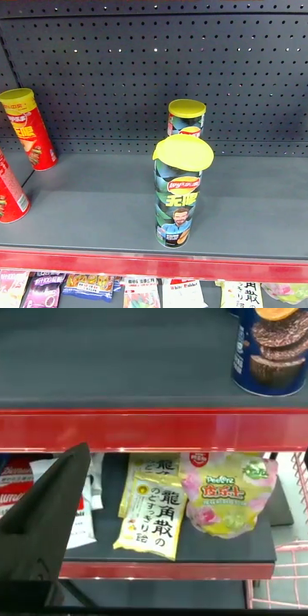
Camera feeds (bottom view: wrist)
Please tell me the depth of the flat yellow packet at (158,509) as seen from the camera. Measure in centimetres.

61.9 centimetres from the camera.

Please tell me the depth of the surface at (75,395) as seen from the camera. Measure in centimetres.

25.5 centimetres from the camera.

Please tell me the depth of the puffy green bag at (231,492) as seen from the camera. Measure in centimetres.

50.6 centimetres from the camera.

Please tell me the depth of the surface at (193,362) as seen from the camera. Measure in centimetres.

27.8 centimetres from the camera.

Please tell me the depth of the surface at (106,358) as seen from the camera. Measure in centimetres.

29.6 centimetres from the camera.

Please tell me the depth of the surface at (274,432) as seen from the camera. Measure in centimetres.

24.5 centimetres from the camera.

